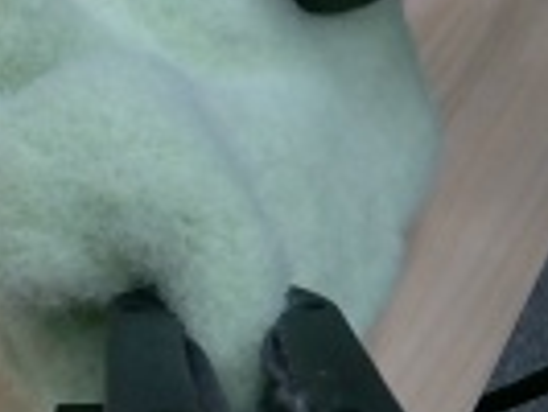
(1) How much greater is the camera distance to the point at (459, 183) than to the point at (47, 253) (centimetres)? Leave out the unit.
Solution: 12.8
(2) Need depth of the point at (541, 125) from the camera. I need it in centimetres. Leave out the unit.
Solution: 24.3
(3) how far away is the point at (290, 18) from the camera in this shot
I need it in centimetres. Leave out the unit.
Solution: 15.4
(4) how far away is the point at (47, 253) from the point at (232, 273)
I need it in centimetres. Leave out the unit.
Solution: 1.9
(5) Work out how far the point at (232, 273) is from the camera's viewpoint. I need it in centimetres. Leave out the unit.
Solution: 9.0
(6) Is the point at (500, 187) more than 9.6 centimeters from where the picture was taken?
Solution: yes
